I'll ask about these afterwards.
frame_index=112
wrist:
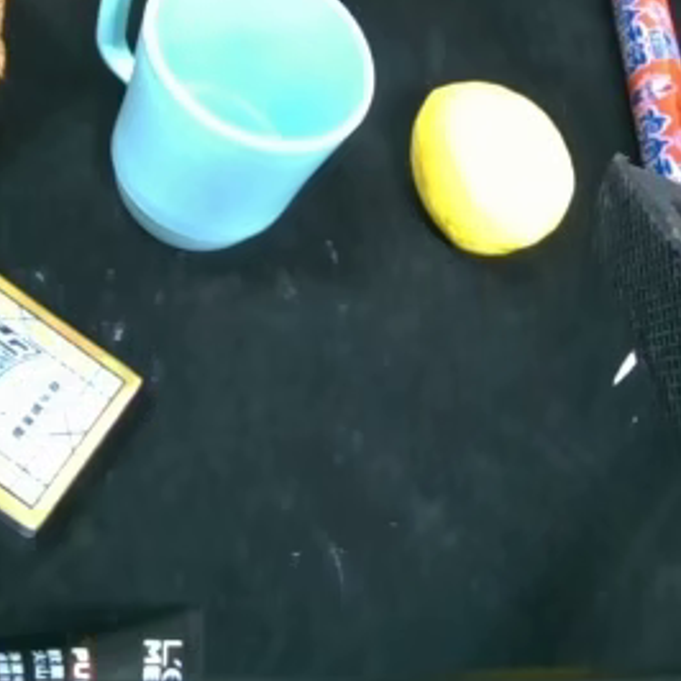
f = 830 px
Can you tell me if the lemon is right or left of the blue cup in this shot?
Right

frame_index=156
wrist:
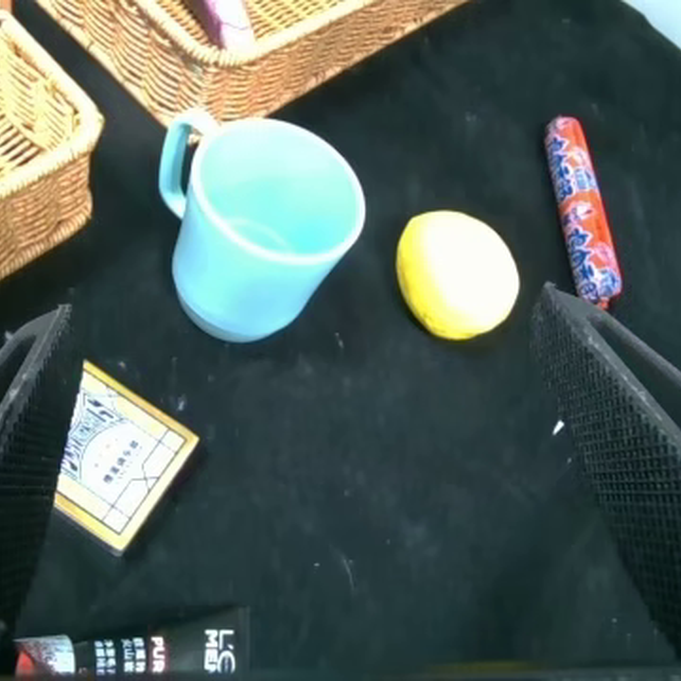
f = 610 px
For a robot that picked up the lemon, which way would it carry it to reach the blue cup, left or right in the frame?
Left

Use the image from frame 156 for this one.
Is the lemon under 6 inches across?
Yep

